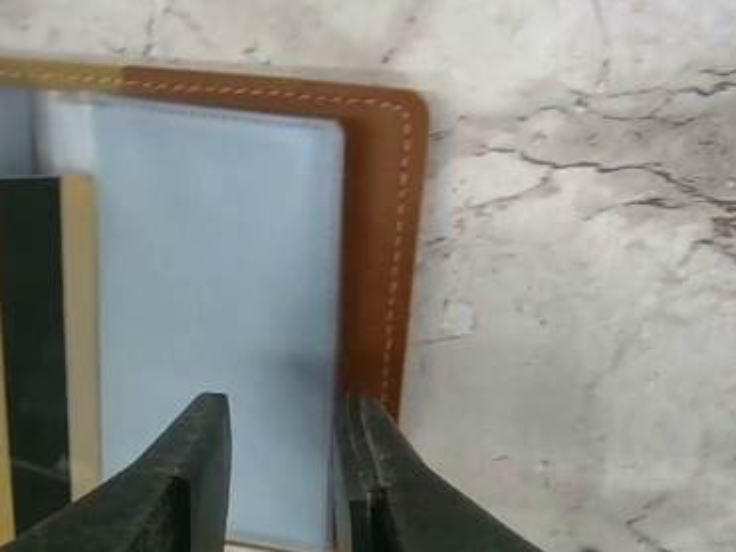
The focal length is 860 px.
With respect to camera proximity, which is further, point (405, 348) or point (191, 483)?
point (405, 348)

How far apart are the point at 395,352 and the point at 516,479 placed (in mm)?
39

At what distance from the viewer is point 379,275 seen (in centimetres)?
16.9

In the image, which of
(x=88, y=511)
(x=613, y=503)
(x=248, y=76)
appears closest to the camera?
(x=88, y=511)

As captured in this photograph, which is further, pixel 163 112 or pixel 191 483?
pixel 163 112

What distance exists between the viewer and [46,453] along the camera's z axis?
0.176 metres

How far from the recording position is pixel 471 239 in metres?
0.167

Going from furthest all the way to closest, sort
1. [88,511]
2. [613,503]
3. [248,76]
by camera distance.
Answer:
1. [613,503]
2. [248,76]
3. [88,511]

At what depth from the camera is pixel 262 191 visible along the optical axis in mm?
164

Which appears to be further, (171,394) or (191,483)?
(171,394)

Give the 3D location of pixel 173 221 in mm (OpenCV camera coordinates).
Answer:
(-38, -11, 167)

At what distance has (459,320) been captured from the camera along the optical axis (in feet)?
0.567

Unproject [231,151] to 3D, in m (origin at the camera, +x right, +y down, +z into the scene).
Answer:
(-0.026, -0.023, 0.162)

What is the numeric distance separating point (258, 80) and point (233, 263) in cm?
3.5

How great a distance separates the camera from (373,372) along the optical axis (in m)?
0.176

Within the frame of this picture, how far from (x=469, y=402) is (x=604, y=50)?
0.238 feet

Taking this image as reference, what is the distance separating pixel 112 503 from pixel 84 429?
0.092m

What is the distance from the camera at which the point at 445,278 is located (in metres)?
0.170

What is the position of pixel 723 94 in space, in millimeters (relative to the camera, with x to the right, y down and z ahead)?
(62, -32, 155)

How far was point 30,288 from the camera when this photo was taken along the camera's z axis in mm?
166

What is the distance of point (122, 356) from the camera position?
0.176m

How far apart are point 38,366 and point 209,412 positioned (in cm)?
5.8

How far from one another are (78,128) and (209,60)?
2.9cm
